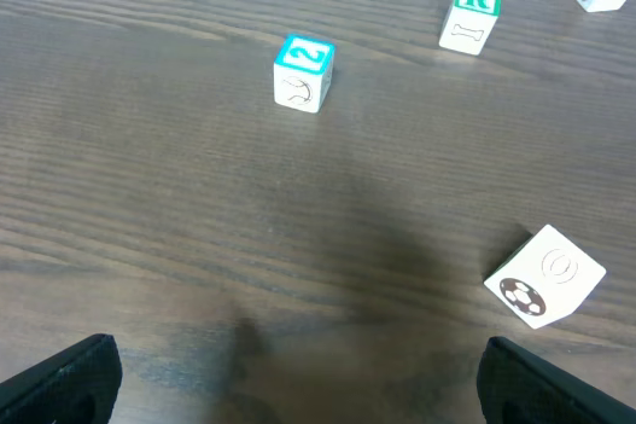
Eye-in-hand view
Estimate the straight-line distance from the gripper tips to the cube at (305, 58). The cube at (305, 58) is 18.0 cm away.
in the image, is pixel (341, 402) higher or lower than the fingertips Pixel (341, 402) is lower in the image.
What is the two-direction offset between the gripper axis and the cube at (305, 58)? Move 0.6 cm right and 5.5 cm up.
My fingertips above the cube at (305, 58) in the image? No.
